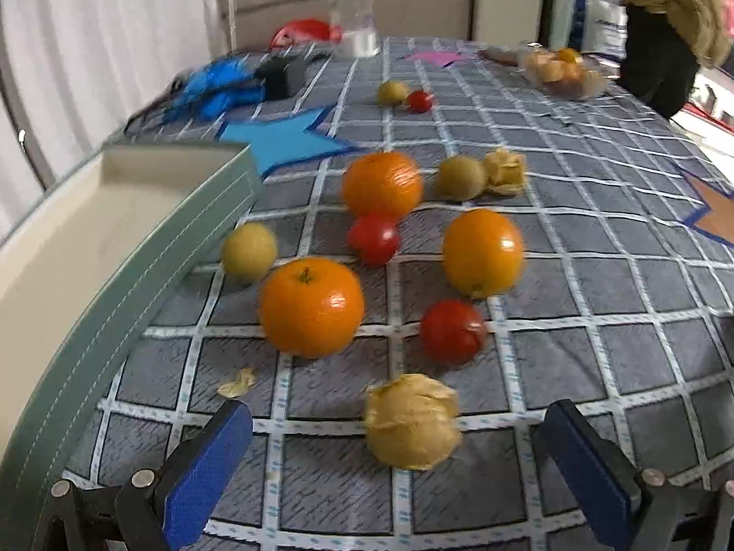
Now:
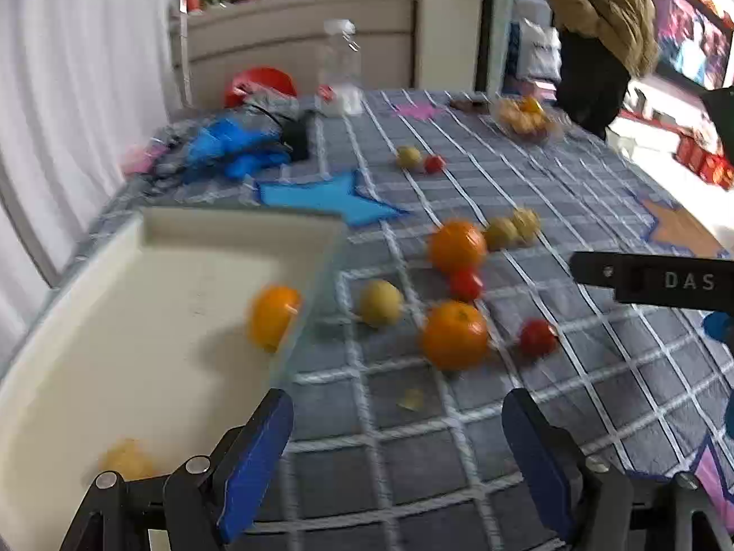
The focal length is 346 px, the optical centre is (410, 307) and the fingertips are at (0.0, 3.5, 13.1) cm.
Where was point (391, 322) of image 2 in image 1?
[255, 278]
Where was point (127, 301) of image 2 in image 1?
[68, 237]
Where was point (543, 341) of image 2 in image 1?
[455, 337]
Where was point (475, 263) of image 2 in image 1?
[402, 211]
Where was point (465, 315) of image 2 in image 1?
[312, 274]
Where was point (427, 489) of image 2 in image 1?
[211, 506]
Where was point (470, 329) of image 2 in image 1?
[321, 297]
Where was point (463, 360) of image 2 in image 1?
[299, 340]
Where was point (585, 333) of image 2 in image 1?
[550, 340]
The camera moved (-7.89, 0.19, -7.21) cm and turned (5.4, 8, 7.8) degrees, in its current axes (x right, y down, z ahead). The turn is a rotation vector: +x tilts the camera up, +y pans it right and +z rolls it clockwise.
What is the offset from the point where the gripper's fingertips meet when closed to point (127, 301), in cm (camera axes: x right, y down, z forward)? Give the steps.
Same point in image 1: (68, 237)
Lens distortion: too large to triangulate
Depth ≈ 20.1 cm
Right of the camera ≈ -21.9 cm
Down from the camera ≈ -0.5 cm
From the fingertips = (right, down, depth) − fingertips = (-21.9, -0.5, 20.1) − (0.0, 3.5, 13.1) = (-21.9, -4.0, 7.0) cm
Is that point where the fingertips would close? no
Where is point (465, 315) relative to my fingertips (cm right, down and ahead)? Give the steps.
Same point in image 1: (312, 274)
Lens distortion: small
Corrected for the turn = (312, 274) rotated by (-5.4, -8, -7.8) degrees = (256, 323)
Disparity in x = 256 − 465 = -209 px
Pixels from centre = 256 − 410 = -154 px
Depth = (focal length × move right − pixels from centre × move ahead) / disparity = (346 × (-7.89) − (-154) × (-7.21)) / (-209) = (-2729.94 − 1110.34) / (-209) = -3840.28 / (-209) = 18.4 cm
Right of the camera = (x − centre x) × depth / focal length = (465 − 410) × 18.4 / 346 = 2.9 cm
Down from the camera = (y − centre y) × depth / focal length = (315 − 307) × 18.4 / 346 = 0.4 cm
From the fingertips = (right, down, depth) − fingertips = (2.9, 0.4, 18.4) − (0.0, 3.5, 13.1) = (2.9, -3.1, 5.3) cm
Is that point where the fingertips would close? no
